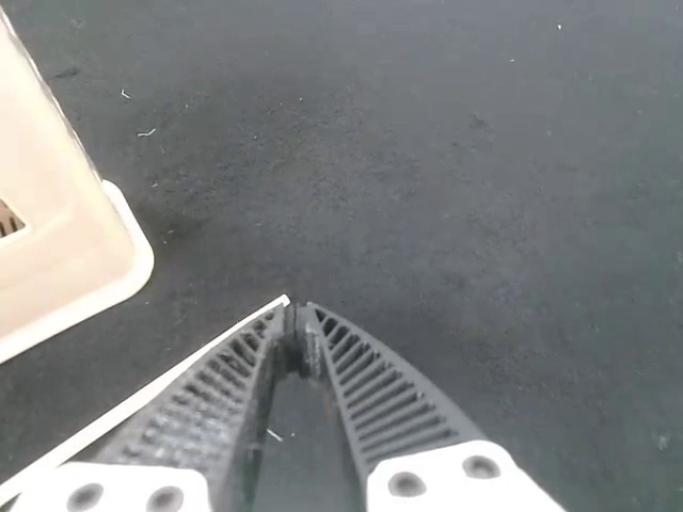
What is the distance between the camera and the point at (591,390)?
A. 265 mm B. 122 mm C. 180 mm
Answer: C. 180 mm
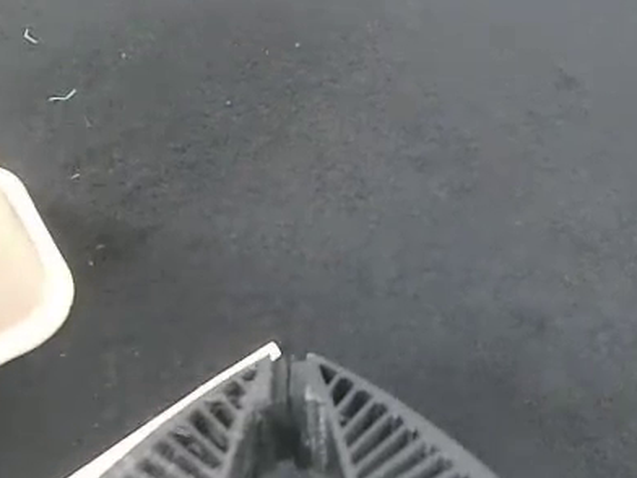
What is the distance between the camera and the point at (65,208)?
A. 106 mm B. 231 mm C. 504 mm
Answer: B. 231 mm
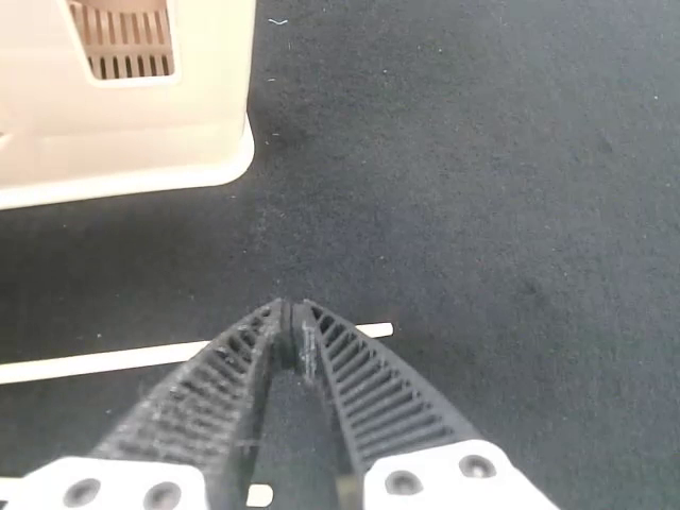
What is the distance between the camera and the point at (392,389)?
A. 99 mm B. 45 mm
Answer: A. 99 mm
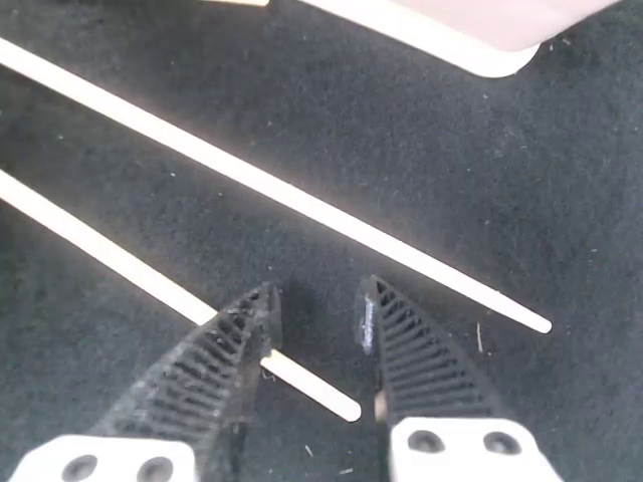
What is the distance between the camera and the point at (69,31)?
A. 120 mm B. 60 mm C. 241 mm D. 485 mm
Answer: A. 120 mm
